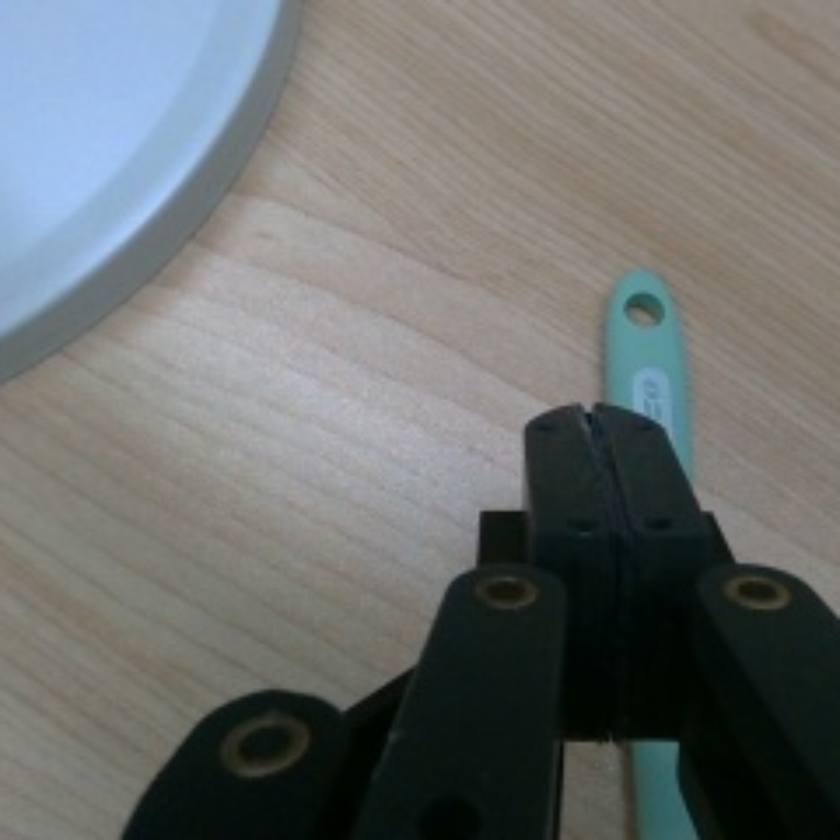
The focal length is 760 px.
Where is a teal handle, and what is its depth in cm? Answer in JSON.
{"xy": [645, 386], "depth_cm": 13.9}
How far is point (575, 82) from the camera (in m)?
0.163
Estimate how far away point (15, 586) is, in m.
0.127
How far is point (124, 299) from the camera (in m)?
0.142
